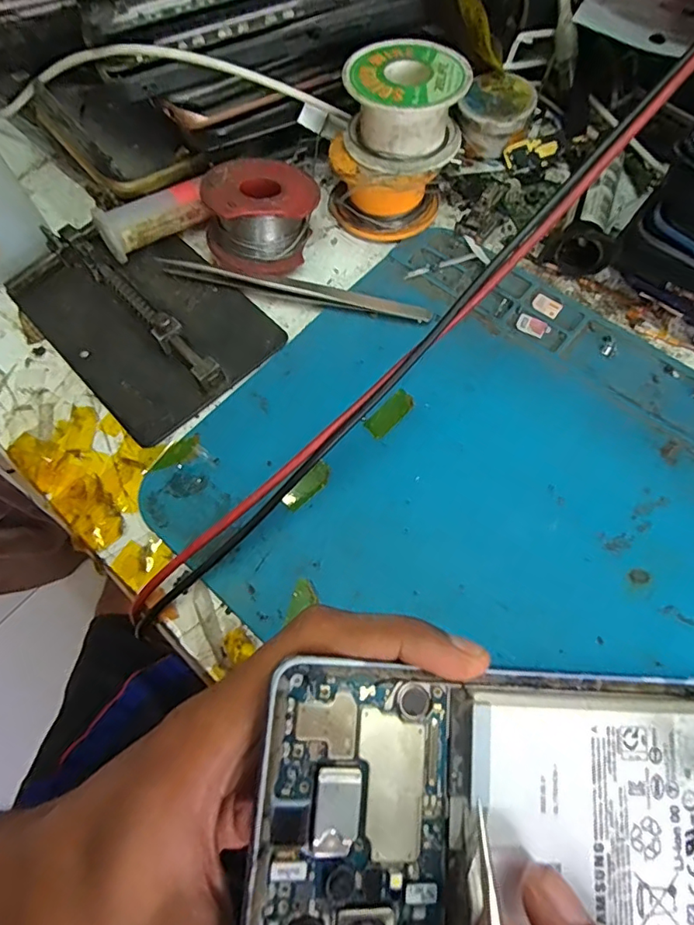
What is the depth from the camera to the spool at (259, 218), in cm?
24.0
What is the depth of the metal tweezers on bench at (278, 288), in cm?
23.9
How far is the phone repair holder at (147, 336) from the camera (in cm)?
23.1
